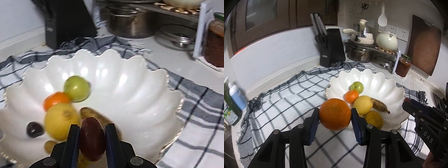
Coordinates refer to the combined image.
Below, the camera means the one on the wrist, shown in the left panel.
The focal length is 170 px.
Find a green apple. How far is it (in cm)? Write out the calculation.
Location: (77, 88)
Endpoints: (69, 77), (85, 99)
Apparent span = √((85 - 69)² + (99 - 77)²) = 27 px
Real span ≈ 5.0 cm
Distance = focal length × real span / apparent span = 170 × 5.0 / 27 = 31.5 cm
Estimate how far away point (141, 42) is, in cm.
53.6
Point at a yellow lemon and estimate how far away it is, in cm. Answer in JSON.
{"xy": [62, 120], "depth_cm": 21.9}
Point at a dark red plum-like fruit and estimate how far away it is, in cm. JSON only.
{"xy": [92, 139], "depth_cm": 10.9}
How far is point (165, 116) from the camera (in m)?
0.233
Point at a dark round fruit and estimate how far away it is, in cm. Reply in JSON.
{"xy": [35, 129], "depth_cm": 25.2}
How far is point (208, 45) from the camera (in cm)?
39.2
